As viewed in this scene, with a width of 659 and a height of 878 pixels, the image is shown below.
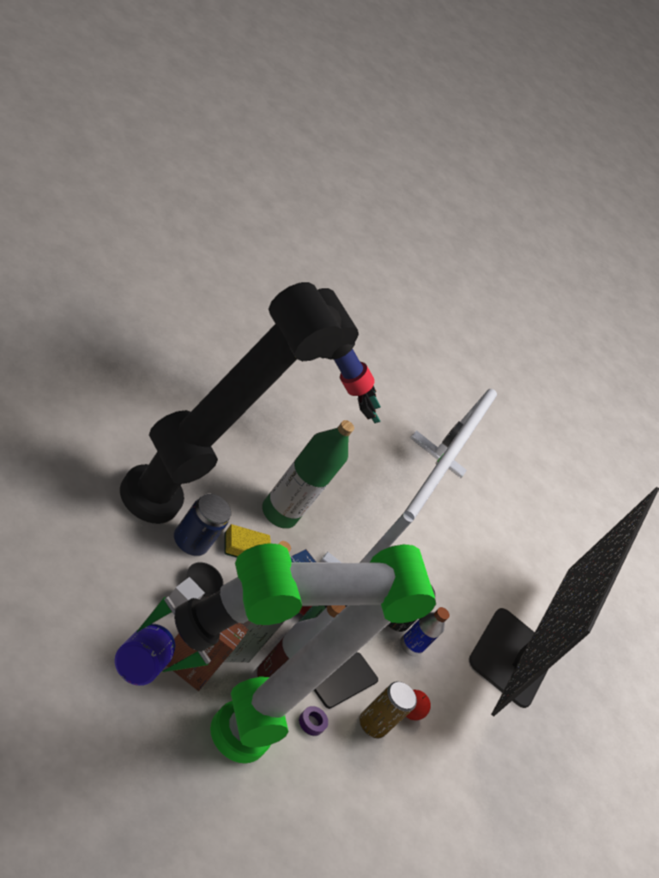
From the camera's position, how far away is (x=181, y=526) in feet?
9.214

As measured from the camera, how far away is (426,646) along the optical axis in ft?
9.620

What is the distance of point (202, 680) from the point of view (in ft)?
8.551

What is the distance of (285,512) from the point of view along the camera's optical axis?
9.744 feet

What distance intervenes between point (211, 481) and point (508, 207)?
5.957 feet

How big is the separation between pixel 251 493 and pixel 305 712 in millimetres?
545

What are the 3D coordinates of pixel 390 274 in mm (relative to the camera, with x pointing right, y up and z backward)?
(170, 455, -3823)

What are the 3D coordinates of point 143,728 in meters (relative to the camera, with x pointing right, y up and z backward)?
(-0.339, -0.528, -2.519)

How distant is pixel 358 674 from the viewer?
2.840 metres

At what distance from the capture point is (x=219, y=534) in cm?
279.9

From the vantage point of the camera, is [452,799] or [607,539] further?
[607,539]

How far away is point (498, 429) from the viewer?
3.617m

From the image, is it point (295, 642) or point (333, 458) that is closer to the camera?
point (295, 642)

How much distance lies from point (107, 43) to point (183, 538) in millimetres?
1711

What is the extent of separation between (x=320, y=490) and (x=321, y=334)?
1.610 ft

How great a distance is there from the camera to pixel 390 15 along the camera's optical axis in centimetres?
482.5

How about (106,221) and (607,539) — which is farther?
(106,221)

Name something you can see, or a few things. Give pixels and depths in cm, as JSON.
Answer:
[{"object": "monitor", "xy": [563, 622], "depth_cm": 286.7}]
